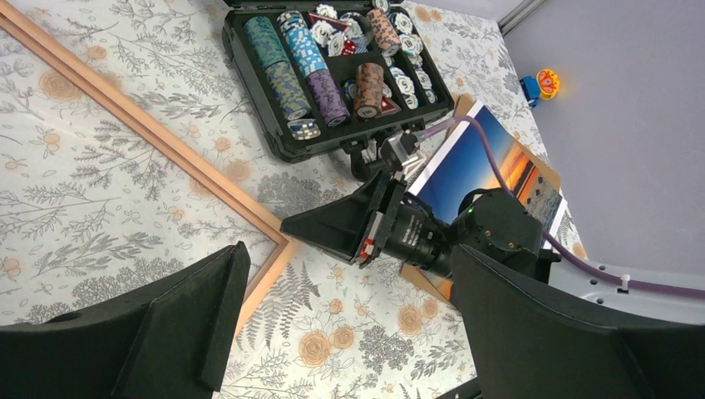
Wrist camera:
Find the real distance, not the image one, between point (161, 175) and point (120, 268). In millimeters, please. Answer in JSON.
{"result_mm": 110}
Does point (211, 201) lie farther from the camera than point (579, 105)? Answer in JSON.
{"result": false}
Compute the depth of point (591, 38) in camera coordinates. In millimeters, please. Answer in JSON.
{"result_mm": 763}
